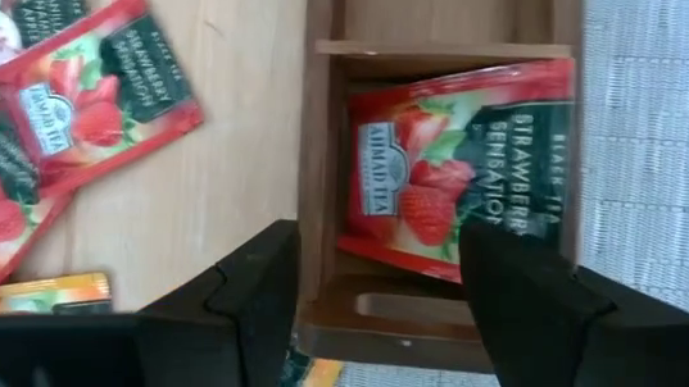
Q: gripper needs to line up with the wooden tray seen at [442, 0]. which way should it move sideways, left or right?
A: right
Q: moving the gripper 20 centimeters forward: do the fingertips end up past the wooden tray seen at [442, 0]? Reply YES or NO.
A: YES
